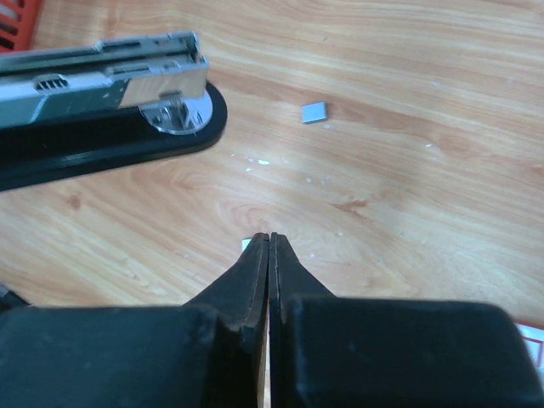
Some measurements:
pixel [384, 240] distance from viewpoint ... 243 mm
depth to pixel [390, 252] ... 241 mm
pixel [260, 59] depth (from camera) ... 283 mm
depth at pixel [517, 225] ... 216 mm
